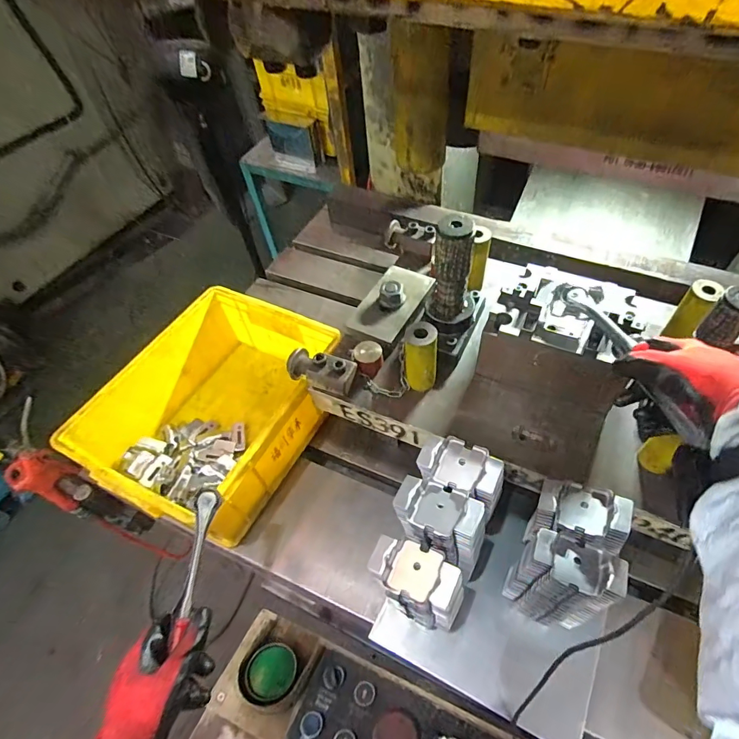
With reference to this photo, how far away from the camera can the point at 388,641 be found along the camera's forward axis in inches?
20.24

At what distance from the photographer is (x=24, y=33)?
214.0 cm

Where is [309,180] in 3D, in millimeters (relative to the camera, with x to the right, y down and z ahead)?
(-175, -574, 1410)

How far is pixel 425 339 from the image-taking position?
0.523 metres

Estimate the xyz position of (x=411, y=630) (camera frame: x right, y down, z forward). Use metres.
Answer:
(0.056, 0.335, 0.519)

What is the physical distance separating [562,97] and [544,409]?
36.3cm

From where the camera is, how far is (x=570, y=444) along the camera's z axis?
52.0cm

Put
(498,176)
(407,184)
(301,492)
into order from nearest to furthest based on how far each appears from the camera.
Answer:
1. (301,492)
2. (407,184)
3. (498,176)

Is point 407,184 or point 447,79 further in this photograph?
point 407,184

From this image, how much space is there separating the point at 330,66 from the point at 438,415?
95.7cm

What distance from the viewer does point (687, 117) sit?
10.20 inches

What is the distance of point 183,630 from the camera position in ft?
1.355

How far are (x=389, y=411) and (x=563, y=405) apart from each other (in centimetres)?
23.3

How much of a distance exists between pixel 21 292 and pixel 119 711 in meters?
2.606

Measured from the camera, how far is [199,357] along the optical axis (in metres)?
0.773

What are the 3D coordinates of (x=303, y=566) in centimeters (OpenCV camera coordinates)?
(-8.8, 27.2, 57.9)

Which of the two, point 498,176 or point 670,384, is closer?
point 670,384

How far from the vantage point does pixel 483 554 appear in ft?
1.842

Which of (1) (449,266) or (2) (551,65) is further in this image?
(1) (449,266)

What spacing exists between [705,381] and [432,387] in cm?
32.4

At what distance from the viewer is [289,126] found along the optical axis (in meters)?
1.474

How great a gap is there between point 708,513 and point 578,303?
268 millimetres

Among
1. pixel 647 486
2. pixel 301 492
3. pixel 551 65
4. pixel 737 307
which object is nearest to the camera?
pixel 551 65
